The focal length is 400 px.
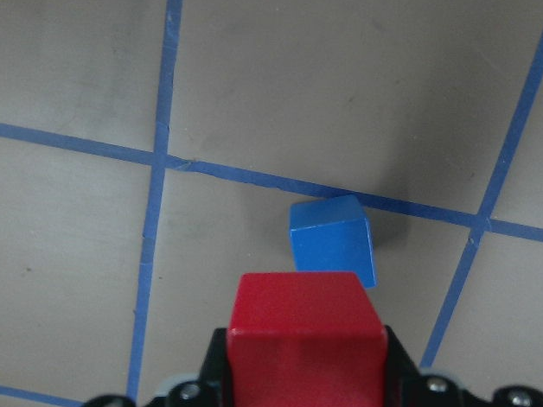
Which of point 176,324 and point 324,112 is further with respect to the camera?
point 176,324

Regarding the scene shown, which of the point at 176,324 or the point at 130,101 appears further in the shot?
the point at 176,324

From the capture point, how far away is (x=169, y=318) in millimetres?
329

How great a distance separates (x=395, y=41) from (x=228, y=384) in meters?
0.23

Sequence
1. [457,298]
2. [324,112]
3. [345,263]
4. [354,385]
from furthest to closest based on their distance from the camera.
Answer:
[457,298] > [324,112] > [345,263] > [354,385]

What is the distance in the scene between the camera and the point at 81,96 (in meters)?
0.28

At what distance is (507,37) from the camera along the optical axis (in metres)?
0.25

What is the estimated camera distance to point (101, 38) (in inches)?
10.42

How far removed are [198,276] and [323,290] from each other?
185 millimetres

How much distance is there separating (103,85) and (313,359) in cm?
23.6

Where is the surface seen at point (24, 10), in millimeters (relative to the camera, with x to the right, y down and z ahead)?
(-162, -127, 261)

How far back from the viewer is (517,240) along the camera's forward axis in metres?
0.29

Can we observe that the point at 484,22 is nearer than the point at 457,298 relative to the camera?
Yes

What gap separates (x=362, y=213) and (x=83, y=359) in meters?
0.27

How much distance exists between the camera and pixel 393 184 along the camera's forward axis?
285mm

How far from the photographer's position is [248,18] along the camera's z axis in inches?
10.11

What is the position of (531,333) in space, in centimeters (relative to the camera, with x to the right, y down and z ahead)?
(20.9, 10.5, 31.8)

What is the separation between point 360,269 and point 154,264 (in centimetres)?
16.2

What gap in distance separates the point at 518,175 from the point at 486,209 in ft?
0.10

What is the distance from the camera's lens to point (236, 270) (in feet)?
1.02

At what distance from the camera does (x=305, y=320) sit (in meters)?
0.13

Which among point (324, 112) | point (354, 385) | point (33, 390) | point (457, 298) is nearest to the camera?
point (354, 385)

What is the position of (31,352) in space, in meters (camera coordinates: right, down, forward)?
(-0.207, 0.129, 0.346)
